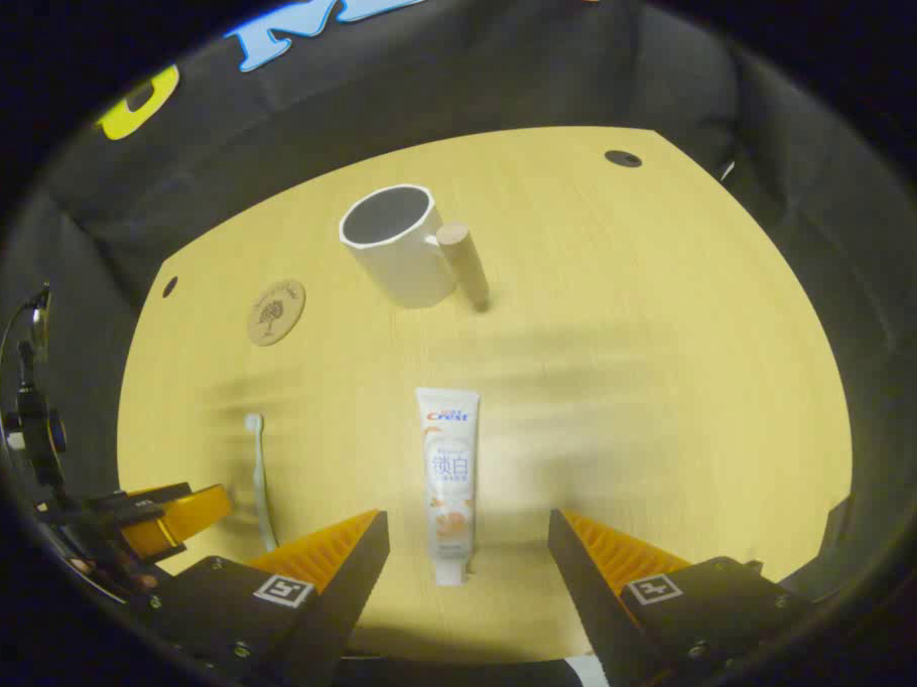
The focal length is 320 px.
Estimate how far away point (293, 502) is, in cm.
24.8
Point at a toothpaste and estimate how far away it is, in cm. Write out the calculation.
Position in the image: (448, 477)
Edges: (424, 487), (476, 487)
Apparent size = 476 - 424 = 52 px
Actual size ≈ 3.7 cm
Distance = focal length × actual size / apparent size = 320 × 3.7 / 52 = 22.8 cm
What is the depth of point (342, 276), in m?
0.327
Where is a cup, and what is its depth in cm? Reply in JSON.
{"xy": [396, 245], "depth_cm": 21.4}
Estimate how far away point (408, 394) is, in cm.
26.6
